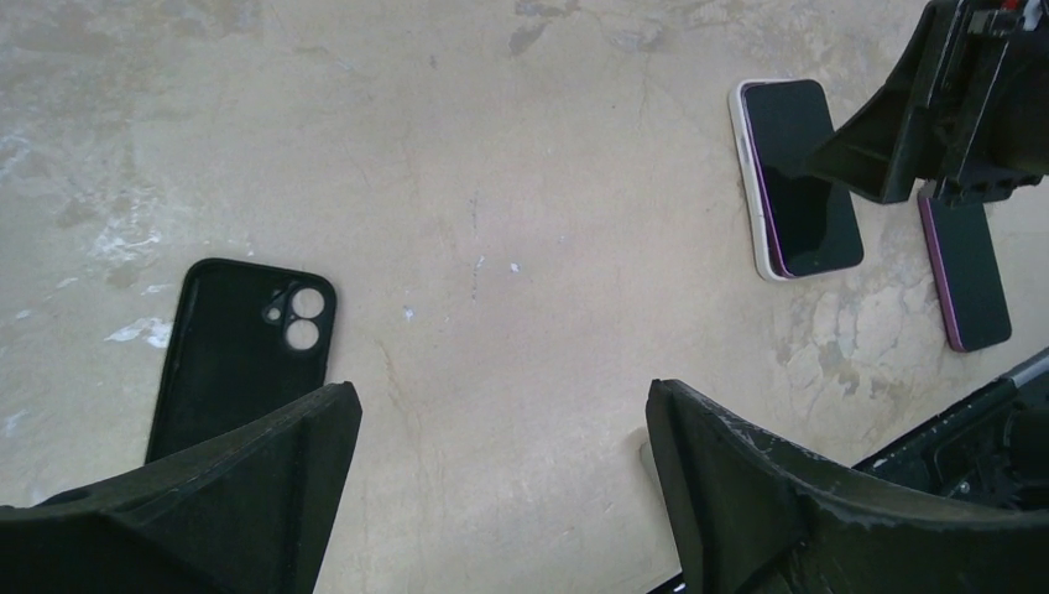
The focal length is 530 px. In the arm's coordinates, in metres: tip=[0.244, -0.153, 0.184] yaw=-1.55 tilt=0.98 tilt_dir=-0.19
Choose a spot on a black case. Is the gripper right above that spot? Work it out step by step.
Black case: pixel (240, 359)
Going straight down, the gripper lands at: (429, 376)
Error right in the picture ≈ -0.099 m
Error up in the picture ≈ 0.009 m
Picture right, in the arm's axes = (cos(yaw), sin(yaw)) = (cos(-1.55), sin(-1.55)) = (0.021, -1.000)
Picture up, in the arm's axes = (-sin(yaw), cos(yaw)) = (1.000, 0.021)
Move = error right × picture right + error up × picture up = -0.099 × (0.021, -1.000) + 0.009 × (1.000, 0.021) = (0.007, 0.099) m
New position = tip + move = (0.244, -0.153) + (0.007, 0.099) = (0.251, -0.054) m
Distance to move = √(0.007² + 0.099²) = 0.099 m
Lined up (within 0.02 m)? 0.099 ≥ 0.02, so no
